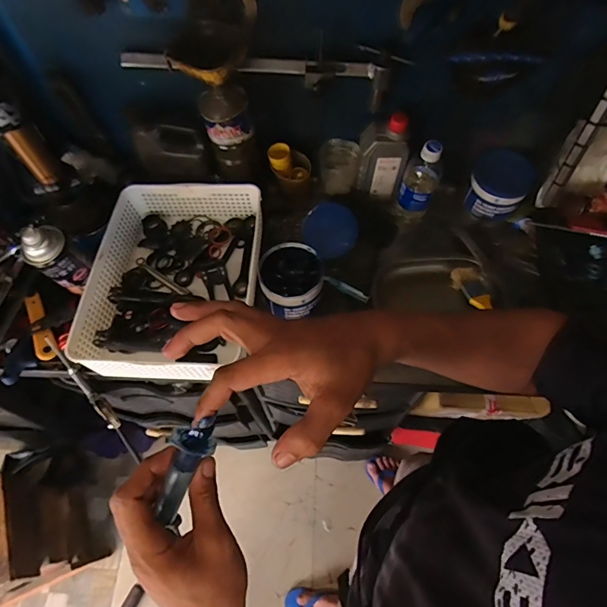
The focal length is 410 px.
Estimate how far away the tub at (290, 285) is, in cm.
66.1
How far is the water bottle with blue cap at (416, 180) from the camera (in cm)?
71.6
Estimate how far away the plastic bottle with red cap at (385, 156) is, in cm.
71.2
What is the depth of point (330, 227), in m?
0.735
